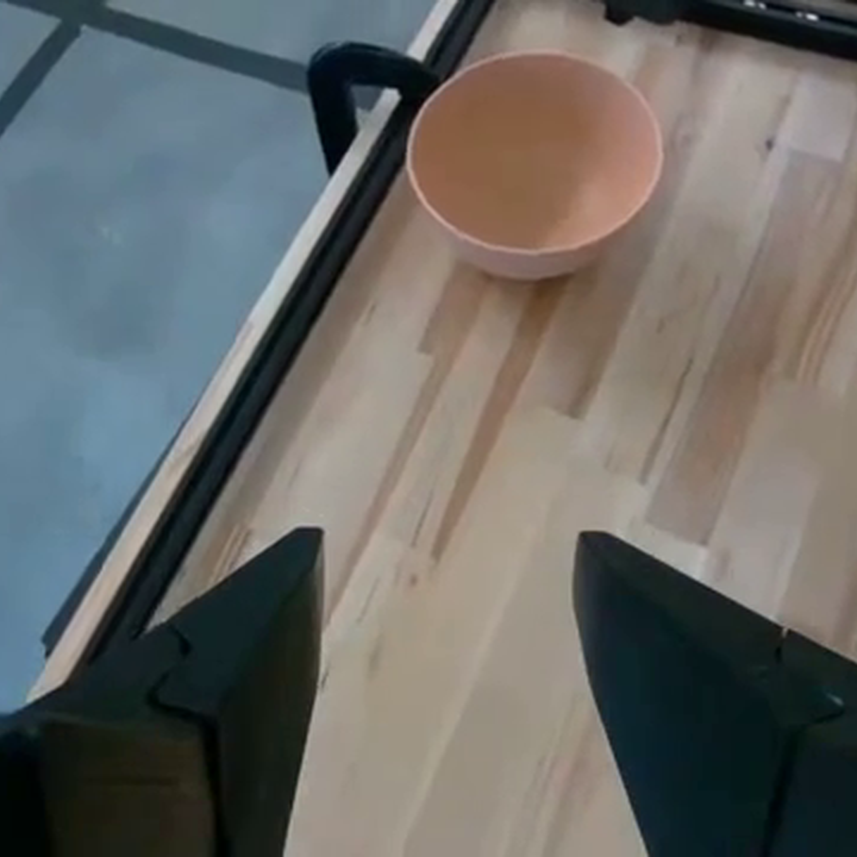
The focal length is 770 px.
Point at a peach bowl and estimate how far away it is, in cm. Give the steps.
Pixel: (534, 134)
Edges: (452, 76), (610, 234)
Apparent span = sqrt((610 - 452)^2 + (234 - 76)^2) = 223 px
Physical span: about 14.3 cm
Depth = focal length * physical span / apparent span = 770 * 14.3 / 223 = 49.4 cm
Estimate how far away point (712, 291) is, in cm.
49.2
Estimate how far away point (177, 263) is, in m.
1.585
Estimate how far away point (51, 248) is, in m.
1.635
